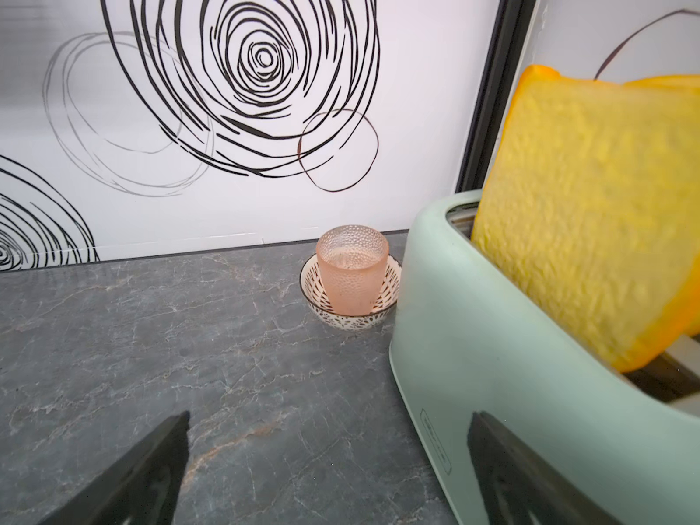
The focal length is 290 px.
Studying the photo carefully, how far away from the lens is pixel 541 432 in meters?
0.121

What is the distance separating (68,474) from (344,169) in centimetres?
43.7

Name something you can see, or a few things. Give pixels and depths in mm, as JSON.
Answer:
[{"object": "pink cup", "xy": [351, 272], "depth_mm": 273}, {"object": "mint toaster", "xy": [487, 364], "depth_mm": 144}]

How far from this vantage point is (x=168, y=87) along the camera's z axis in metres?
0.360

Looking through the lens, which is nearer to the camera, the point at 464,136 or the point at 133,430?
the point at 133,430

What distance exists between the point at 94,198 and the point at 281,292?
1.039ft

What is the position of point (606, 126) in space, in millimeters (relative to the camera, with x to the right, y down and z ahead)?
(103, -51, 125)

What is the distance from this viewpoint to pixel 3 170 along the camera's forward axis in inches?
14.61

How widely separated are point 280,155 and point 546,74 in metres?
0.350

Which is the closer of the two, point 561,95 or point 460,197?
point 561,95

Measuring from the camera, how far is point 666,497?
9.3 centimetres

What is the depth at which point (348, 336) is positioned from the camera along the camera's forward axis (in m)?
0.331

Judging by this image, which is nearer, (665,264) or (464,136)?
(665,264)

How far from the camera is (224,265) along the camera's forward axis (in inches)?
16.78

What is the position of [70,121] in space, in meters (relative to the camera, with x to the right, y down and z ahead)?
(-0.366, -0.171, 0.358)

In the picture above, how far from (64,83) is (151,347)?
321mm

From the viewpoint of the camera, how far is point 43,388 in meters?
0.274

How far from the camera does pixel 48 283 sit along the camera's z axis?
389 millimetres
